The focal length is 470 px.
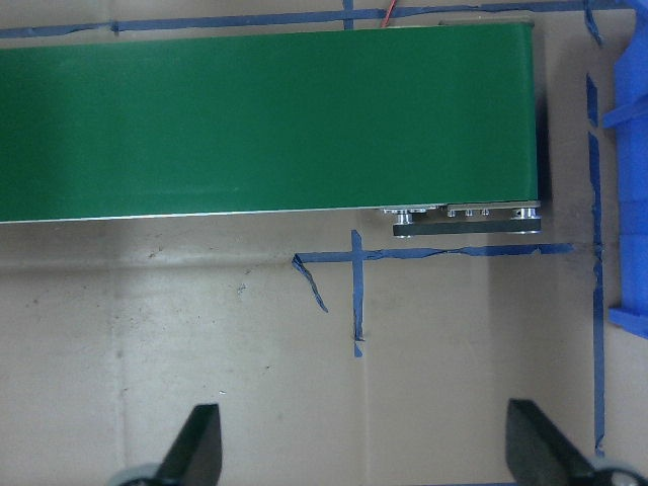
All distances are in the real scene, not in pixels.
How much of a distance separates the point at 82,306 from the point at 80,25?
0.935ft

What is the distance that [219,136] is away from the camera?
0.405 meters

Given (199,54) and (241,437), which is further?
(241,437)

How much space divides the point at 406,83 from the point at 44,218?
1.098 feet

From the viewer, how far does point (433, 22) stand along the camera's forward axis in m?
0.466

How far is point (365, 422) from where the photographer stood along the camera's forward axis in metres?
0.477

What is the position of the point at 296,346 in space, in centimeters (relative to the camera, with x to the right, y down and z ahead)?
(-3.0, 10.5, 47.7)

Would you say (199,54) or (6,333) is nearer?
(199,54)

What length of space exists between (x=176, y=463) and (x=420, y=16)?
0.468m

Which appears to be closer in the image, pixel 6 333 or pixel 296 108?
pixel 296 108

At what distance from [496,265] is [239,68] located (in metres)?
0.307

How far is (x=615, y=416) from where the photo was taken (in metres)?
0.472

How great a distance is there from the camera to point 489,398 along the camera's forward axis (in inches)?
18.68

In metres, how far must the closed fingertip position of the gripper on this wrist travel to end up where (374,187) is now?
0.265

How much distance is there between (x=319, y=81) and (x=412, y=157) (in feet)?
0.336

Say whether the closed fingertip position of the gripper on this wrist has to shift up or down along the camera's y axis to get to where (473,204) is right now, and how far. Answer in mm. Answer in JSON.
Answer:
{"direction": "up", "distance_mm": 90}

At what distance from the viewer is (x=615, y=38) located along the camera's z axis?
46.2 centimetres

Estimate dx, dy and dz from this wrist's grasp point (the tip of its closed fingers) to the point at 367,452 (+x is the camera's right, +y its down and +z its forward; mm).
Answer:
(30, 155, 318)

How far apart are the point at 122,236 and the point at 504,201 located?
0.367 metres

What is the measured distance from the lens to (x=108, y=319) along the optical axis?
1.574 ft

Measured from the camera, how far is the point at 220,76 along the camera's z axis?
1.323ft

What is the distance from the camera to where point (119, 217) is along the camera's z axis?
16.12 inches

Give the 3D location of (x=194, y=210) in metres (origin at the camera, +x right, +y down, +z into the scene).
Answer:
(-0.113, -0.028, 0.407)

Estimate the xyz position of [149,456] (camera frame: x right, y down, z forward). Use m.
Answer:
(-0.181, 0.219, 0.482)

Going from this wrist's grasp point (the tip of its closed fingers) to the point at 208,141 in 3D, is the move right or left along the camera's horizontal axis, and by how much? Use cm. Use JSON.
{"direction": "left", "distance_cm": 11.3}
